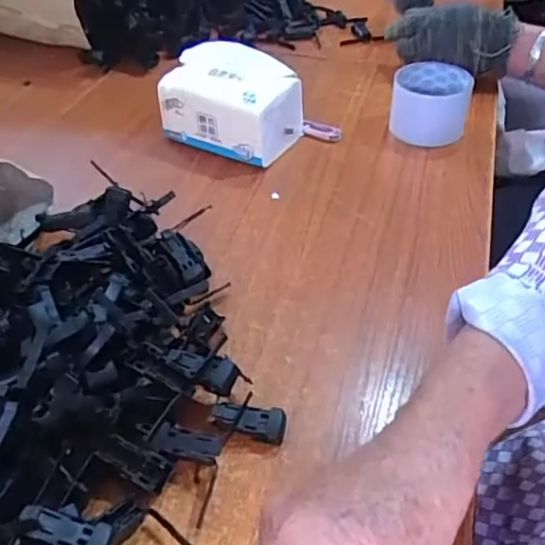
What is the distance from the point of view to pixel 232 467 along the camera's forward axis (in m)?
0.369

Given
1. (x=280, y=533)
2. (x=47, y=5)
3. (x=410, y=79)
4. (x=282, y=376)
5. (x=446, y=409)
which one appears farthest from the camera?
(x=47, y=5)

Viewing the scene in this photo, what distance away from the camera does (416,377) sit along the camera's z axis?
0.413 m

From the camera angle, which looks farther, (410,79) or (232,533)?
(410,79)

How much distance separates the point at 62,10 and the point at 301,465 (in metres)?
0.632

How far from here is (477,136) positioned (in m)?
0.625

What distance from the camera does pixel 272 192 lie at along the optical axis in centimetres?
57.4

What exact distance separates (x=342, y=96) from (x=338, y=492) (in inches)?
22.45

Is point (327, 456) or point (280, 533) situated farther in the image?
point (327, 456)

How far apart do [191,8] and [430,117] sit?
42.7 centimetres

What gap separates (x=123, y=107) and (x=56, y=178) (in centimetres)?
18.9

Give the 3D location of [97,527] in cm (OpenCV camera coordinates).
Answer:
(-9.1, 13.3, 30.4)

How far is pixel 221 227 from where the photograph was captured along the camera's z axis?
0.536 metres

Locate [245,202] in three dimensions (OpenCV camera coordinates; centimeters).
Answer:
(-2.6, -6.9, 56.2)

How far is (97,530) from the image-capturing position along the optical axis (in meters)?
0.303

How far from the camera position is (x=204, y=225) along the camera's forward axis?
53.3 centimetres

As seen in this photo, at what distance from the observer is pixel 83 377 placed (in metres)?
0.363

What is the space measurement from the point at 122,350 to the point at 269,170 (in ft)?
0.911

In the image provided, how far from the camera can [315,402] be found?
1.314 feet

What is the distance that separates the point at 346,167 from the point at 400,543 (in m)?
0.439

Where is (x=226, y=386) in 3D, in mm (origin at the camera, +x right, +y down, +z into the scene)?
(-30, 74, 373)

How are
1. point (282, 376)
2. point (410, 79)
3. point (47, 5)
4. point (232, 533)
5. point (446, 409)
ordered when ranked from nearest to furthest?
point (446, 409)
point (232, 533)
point (282, 376)
point (410, 79)
point (47, 5)

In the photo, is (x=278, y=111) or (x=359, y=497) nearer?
(x=359, y=497)
